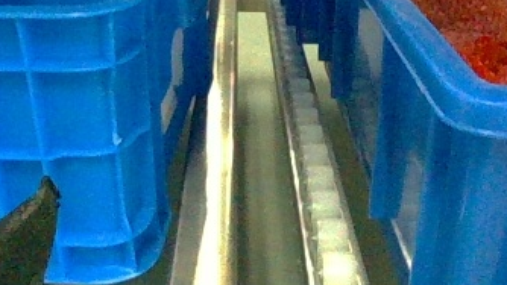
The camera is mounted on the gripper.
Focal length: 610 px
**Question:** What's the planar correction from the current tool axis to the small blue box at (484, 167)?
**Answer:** right 0.090 m, down 0.088 m

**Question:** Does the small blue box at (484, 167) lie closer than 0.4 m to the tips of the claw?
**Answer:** yes

